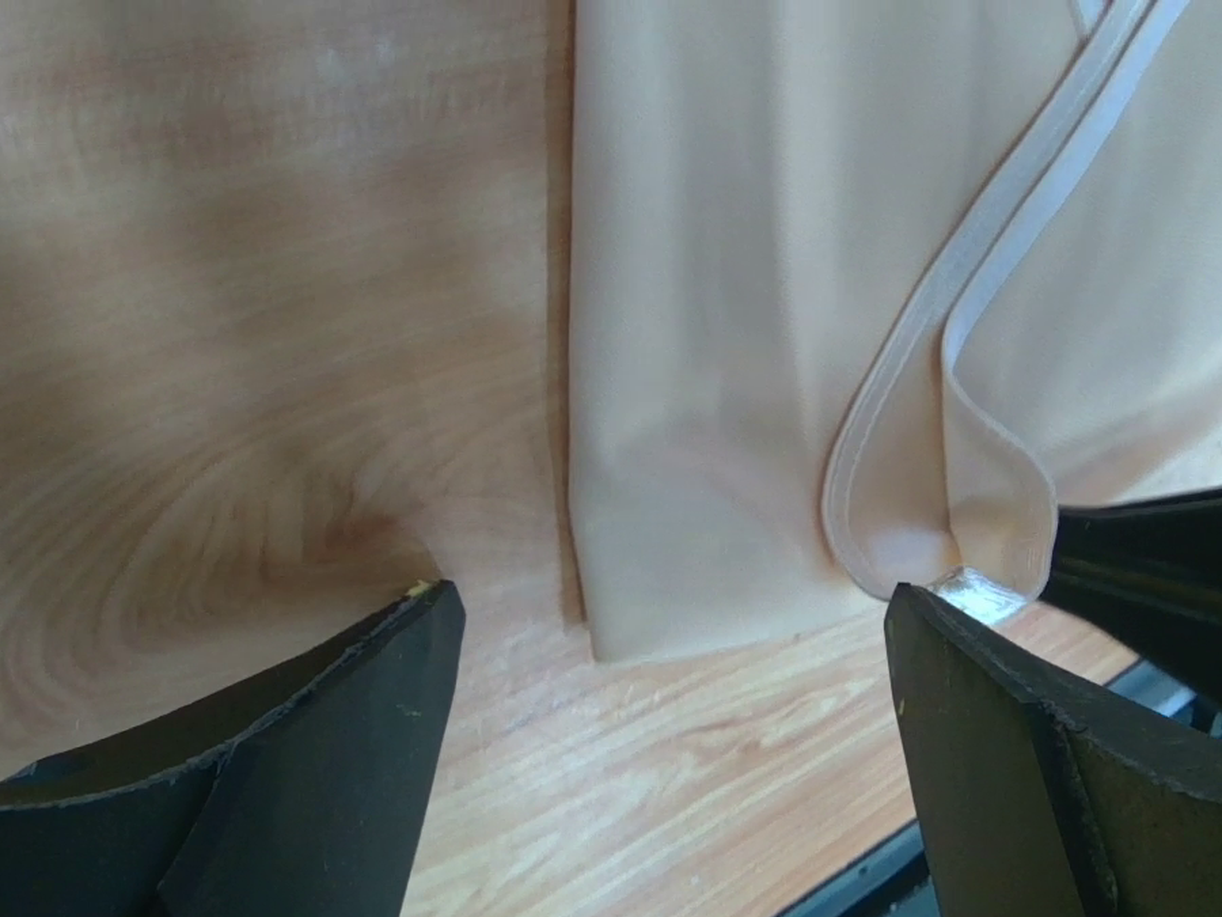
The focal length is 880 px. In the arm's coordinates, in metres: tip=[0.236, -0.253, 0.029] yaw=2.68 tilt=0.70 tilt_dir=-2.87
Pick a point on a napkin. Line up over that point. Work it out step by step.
Napkin: pixel (752, 306)
Spot straight below the gripper: (603, 551)
Error right in the picture ≈ 0.031 m
Error up in the picture ≈ 0.045 m
Picture right, in the arm's axes = (cos(yaw), sin(yaw)) = (cos(2.68), sin(2.68)) = (-0.895, 0.445)
Picture up, in the arm's axes = (-sin(yaw), cos(yaw)) = (-0.445, -0.895)
Move = error right · picture right + error up · picture up = 0.031 · (-0.895, 0.445) + 0.045 · (-0.445, -0.895) = (-0.048, -0.026) m
Target = tip + move = (0.236, -0.253) + (-0.048, -0.026) = (0.188, -0.279) m
Length of the move = √((-0.048)² + (-0.026)²) = 0.055 m
Lined up to begin with (within 0.02 m)? 0.055 ≥ 0.02, so no
